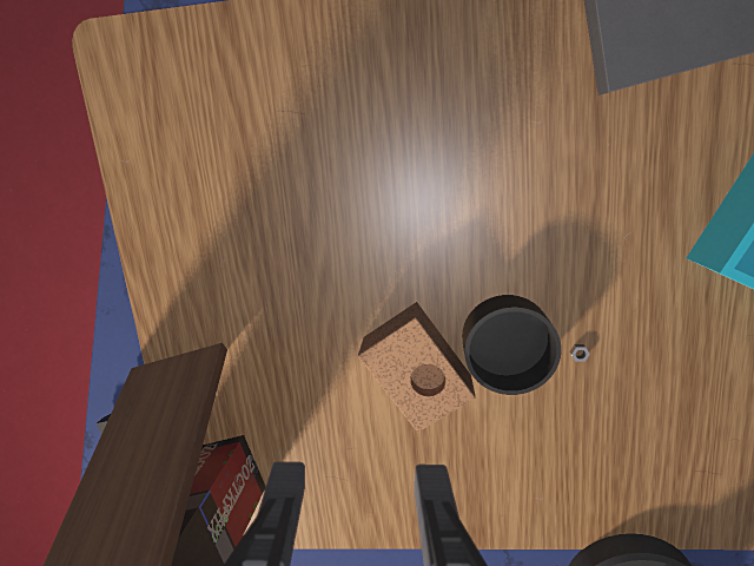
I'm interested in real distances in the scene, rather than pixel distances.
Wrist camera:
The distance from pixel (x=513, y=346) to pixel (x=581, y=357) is 4.3 cm.
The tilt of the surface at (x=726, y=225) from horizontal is 90 deg.
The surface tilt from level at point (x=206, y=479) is 90 deg.
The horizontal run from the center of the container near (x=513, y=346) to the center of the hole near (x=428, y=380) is 5.2 cm.
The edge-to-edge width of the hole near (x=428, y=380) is 2.1 cm.
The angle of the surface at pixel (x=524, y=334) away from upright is 90 deg.
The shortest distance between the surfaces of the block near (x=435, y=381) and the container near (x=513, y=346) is 0.5 cm.
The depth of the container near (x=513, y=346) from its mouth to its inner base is 2.1 cm.
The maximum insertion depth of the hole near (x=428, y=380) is 0.9 cm.
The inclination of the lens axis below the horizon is 74 deg.
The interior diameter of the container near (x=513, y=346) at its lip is 5.0 cm.
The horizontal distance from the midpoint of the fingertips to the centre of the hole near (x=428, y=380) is 5.2 cm.
